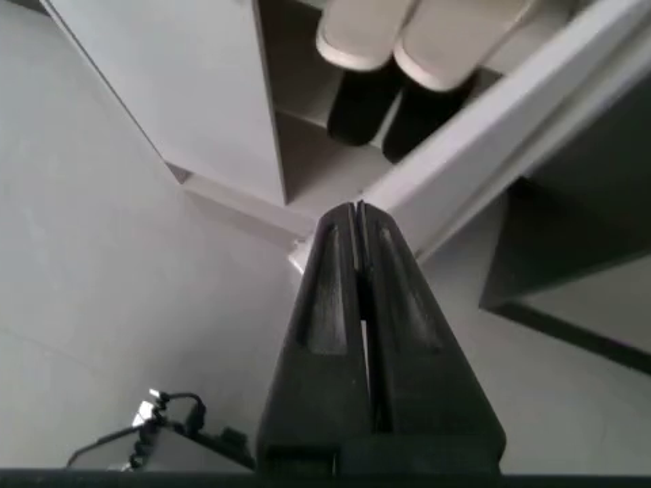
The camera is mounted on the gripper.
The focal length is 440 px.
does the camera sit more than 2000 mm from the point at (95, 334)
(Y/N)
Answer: N
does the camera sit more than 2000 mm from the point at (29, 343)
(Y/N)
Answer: N
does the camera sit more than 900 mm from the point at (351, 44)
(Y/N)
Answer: N
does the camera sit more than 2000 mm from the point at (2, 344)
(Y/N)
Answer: N
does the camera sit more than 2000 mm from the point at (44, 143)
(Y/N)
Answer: N
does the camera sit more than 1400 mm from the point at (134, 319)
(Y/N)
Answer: N
